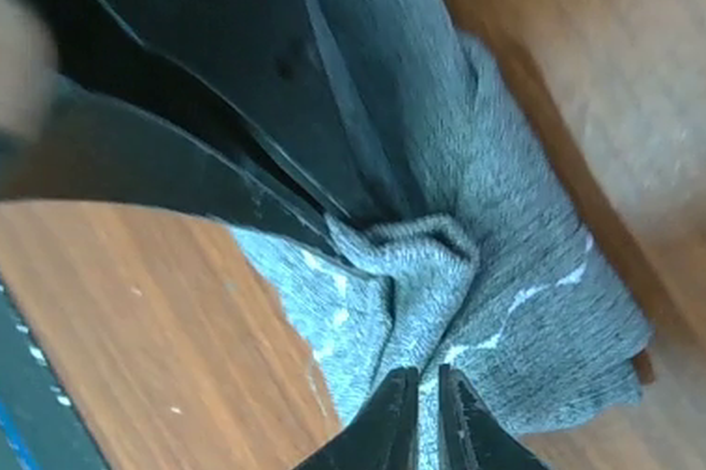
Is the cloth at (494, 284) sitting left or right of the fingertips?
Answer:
Right.
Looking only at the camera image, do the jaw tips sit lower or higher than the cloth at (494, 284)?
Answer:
Lower.
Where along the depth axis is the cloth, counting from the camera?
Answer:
0.16 meters.
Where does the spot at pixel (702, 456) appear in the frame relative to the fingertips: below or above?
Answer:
Below.
